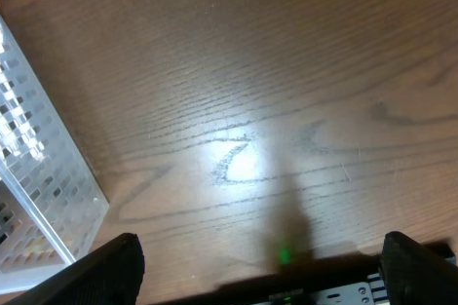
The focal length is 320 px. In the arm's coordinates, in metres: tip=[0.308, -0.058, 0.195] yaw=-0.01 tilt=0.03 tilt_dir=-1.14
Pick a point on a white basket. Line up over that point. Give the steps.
White basket: at (7, 226)
Going straight down, the gripper lands at: (254, 77)
Offset right in the image ≈ -0.274 m
Offset up in the image ≈ -0.165 m
Image right, in the arm's axes = (cos(yaw), sin(yaw)) = (cos(-0.01), sin(-0.01)) = (1.000, -0.010)
Image up, in the arm's axes = (-sin(yaw), cos(yaw)) = (0.010, 1.000)
Move = offset right · image right + offset up · image up = -0.274 · (1.000, -0.010) + (-0.165) · (0.010, 1.000) = (-0.276, -0.162) m
New position = tip + move = (0.308, -0.058) + (-0.276, -0.162) = (0.032, -0.220) m
Distance to move = √((-0.276)² + (-0.162)²) = 0.320 m
Lined up before moving (within 0.02 m)? 0.320 ≥ 0.02, so no
